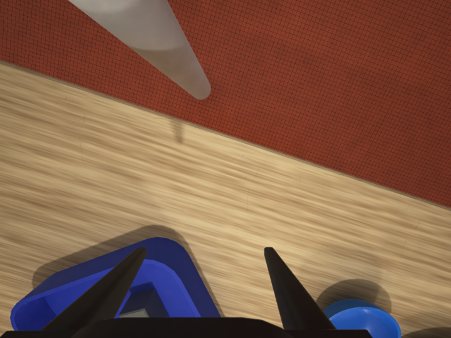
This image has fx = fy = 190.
Q: From this vantage point, how far off is the bowl seen at (362, 318)? In cm, please. Round it. Say it as you would aloud.
A: twenty-one centimetres
Q: For the fingers to point straight at the block seen at (143, 305), how much horizontal and vertical travel is needed? In cm, please. Round it. Say it as you would aloud.
A: left by seven centimetres and down by eleven centimetres
Q: how far do I still have to push forward to be even with the block seen at (143, 305)
In cm, please. Round it. Say it as you would aloud.
A: seven centimetres
Q: How far off is pixel (96, 107) from whoever took this picture? In cm, please. Round it. Say it as you would aloud.
A: seventeen centimetres
